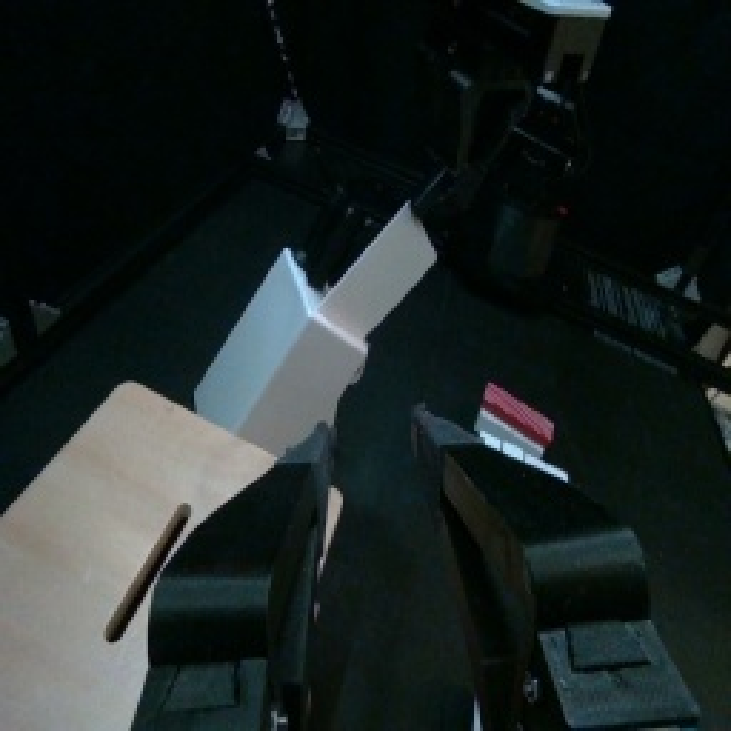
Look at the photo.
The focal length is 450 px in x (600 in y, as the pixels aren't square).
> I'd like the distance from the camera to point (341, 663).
Its depth is about 302 mm.
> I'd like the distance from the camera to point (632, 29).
Its depth is about 642 mm.
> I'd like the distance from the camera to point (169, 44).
Its depth is about 499 mm.
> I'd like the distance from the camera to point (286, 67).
Its depth is about 764 mm.
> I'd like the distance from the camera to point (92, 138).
Its depth is about 429 mm.
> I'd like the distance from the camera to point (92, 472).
Its depth is about 216 mm.
